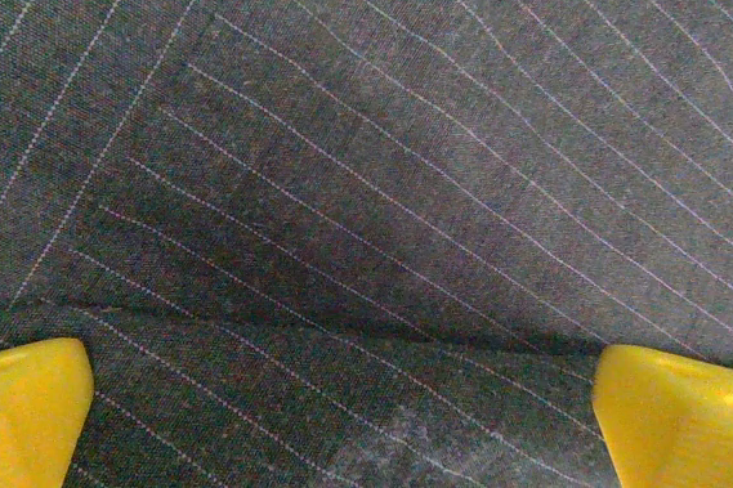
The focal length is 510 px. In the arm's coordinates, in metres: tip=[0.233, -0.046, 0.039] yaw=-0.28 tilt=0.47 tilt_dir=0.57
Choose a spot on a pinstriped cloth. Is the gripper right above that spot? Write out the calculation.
Pinstriped cloth: pixel (344, 150)
Going straight down, the gripper lands at: (306, 317)
Offset right in the image ≈ 0.010 m
Offset up in the image ≈ 0.039 m
Image right, in the arm's axes = (cos(yaw), sin(yaw)) = (cos(-0.28), sin(-0.28)) = (0.961, -0.276)
Image up, in the arm's axes = (-sin(yaw), cos(yaw)) = (0.276, 0.961)
Move = offset right × image right + offset up × image up = 0.010 × (0.961, -0.276) + 0.039 × (0.276, 0.961) = (0.020, 0.035) m
Goal = tip + move = (0.233, -0.046) + (0.020, 0.035) = (0.253, -0.011) m
Distance to move = √(0.020² + 0.035²) = 0.040 m
Lined up (within 0.02 m)? 0.040 ≥ 0.02, so no
